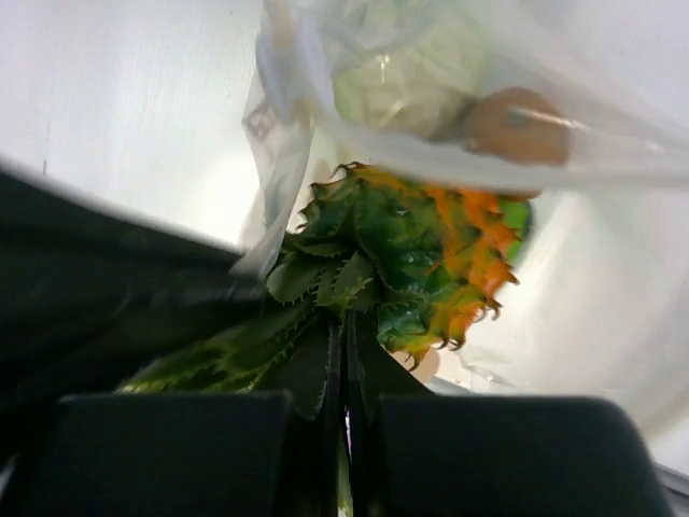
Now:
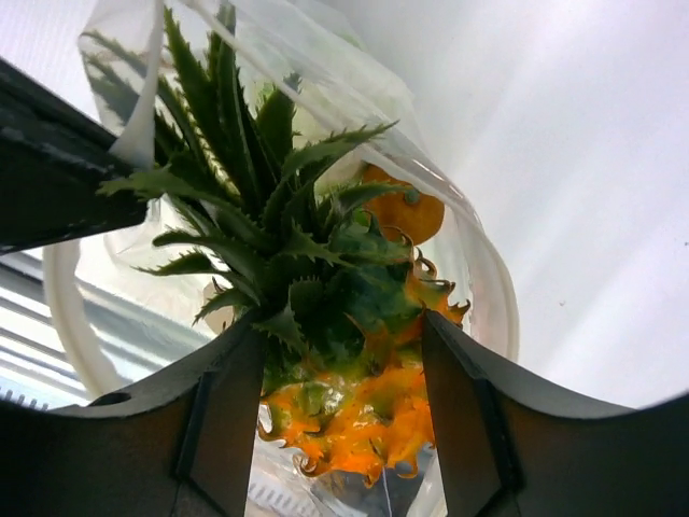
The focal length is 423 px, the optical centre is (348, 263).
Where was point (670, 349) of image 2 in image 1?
out of view
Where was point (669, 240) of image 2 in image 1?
out of view
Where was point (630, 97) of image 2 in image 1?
out of view
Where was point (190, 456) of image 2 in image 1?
on the gripper
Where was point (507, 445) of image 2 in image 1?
on the gripper
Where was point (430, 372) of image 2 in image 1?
on the gripper
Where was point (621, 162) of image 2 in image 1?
out of view
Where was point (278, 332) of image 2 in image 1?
moved
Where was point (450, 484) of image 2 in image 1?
on the gripper
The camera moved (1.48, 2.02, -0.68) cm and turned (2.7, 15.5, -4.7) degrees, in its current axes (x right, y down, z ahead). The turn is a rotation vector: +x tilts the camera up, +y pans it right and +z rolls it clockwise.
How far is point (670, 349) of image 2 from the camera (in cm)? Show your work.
Match in image 1: out of view, so can't triangulate
Depth ≈ 42.6 cm
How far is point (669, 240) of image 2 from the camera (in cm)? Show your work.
Match in image 1: out of view, so can't triangulate
Depth ≈ 38.0 cm
